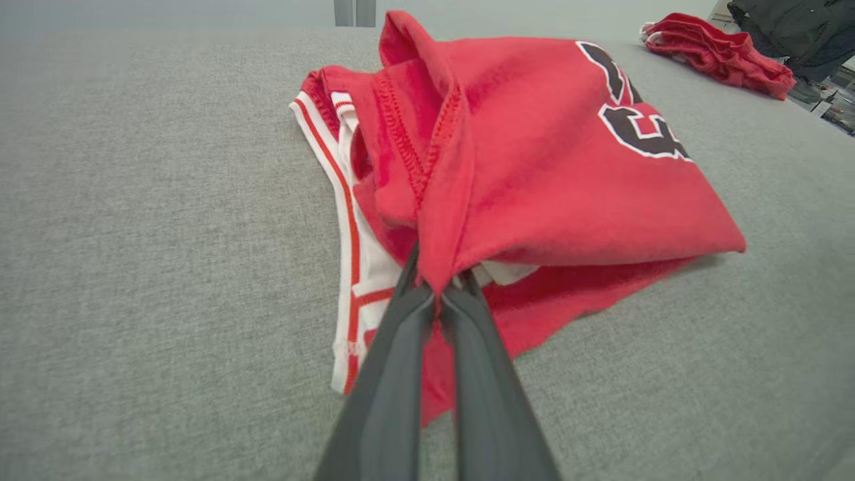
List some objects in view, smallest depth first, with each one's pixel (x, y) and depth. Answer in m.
1. folded red cloth: [543, 153]; 0.137 m
2. folded red cloth: [733, 59]; 0.357 m

